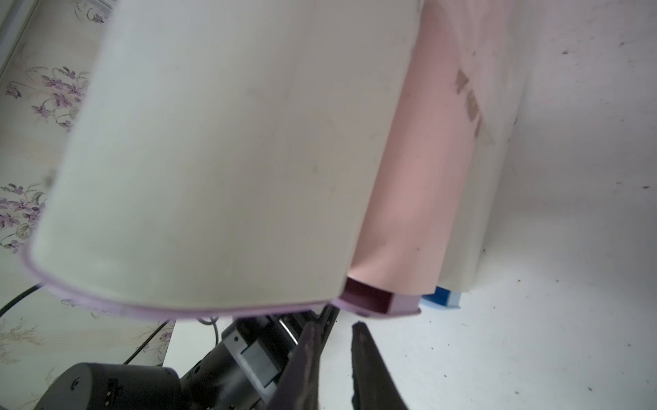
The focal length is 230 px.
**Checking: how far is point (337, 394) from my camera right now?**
About 9 inches

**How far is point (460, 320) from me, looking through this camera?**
About 7 inches

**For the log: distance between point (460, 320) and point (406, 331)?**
About 2 inches

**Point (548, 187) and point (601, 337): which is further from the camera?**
Point (548, 187)

